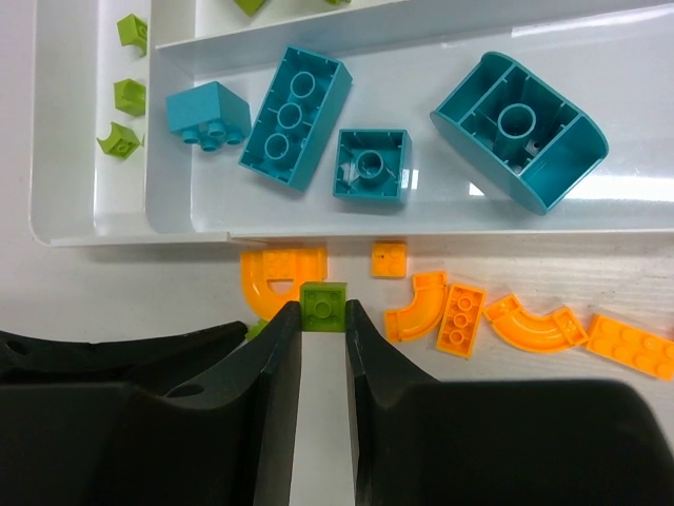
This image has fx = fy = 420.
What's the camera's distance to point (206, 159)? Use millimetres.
244 mm
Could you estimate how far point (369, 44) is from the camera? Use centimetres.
21.0 cm
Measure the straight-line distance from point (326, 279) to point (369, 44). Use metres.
0.122 m
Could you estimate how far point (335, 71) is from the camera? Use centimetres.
20.1 cm
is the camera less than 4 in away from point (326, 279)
No
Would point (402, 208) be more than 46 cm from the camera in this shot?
No
